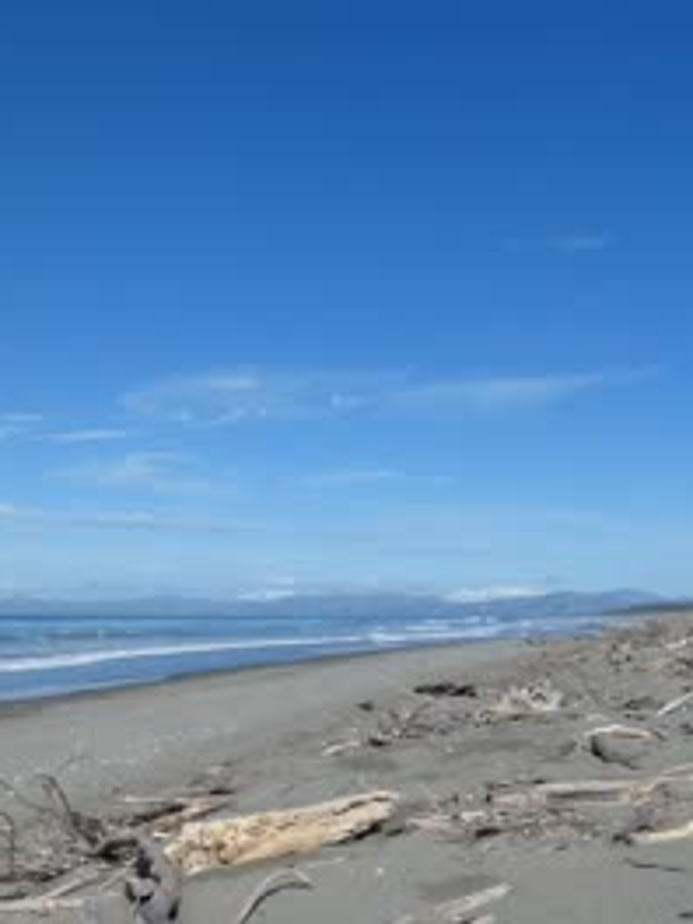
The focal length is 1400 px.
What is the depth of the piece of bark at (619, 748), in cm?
869.1
